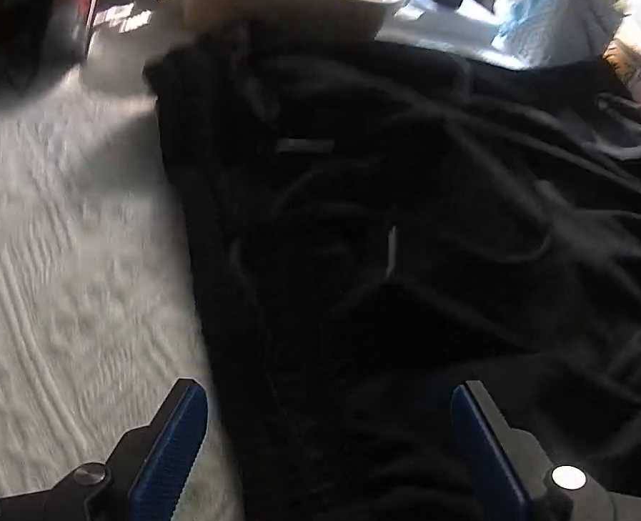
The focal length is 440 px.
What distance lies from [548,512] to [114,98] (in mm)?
250

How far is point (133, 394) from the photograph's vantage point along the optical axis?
4.84 inches

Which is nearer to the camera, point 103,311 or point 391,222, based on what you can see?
point 103,311

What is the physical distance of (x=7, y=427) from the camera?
103mm

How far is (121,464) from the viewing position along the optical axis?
7.5cm

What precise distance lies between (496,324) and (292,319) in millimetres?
73

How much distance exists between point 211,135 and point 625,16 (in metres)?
0.447

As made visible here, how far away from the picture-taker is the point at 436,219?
0.169 m

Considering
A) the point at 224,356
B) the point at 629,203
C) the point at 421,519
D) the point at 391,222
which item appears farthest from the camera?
the point at 629,203

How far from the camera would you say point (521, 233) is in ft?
0.536

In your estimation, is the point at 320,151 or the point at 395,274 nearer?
the point at 395,274

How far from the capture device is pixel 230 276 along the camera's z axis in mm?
150

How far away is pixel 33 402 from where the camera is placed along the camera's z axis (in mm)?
111

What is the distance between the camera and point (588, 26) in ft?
1.080

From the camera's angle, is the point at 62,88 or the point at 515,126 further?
the point at 515,126

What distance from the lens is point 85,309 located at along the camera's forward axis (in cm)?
13.4

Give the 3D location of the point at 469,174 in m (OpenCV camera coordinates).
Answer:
(0.062, -0.036, 0.173)

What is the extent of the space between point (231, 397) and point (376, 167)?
0.108 meters

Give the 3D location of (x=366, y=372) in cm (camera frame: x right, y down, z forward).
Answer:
(1.5, 3.6, 13.6)

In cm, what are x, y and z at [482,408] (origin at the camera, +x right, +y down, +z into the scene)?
(3.9, 3.5, 9.6)

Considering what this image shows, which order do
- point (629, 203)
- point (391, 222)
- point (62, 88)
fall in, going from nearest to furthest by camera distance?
point (391, 222) < point (62, 88) < point (629, 203)

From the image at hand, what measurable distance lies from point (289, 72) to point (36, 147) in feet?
0.422

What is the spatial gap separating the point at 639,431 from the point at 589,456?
0.026 m
